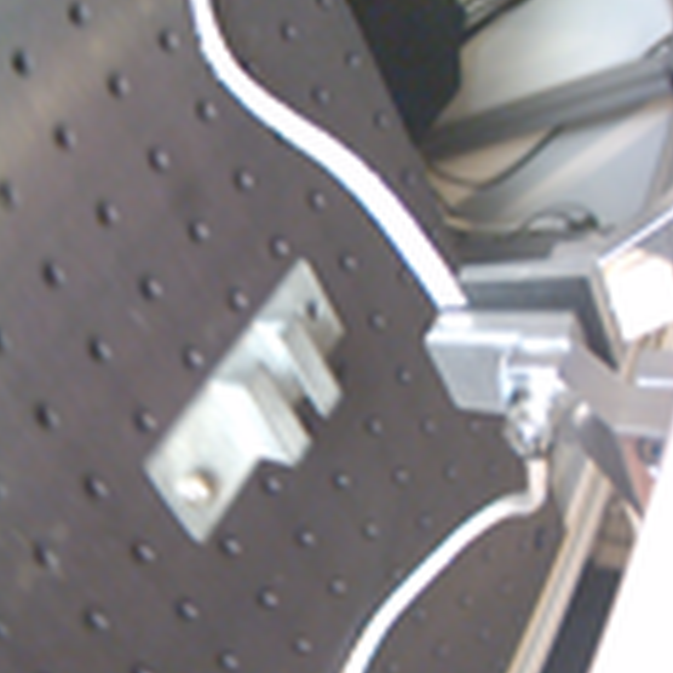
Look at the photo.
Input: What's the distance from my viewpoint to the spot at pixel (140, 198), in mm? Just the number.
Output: 213
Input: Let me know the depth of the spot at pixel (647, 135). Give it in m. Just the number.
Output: 0.888
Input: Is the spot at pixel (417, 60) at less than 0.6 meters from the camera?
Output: no
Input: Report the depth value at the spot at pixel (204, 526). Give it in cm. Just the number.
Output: 22.4
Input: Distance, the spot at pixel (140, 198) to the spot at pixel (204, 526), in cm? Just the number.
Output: 9.5
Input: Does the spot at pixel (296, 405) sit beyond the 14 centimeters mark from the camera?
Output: yes
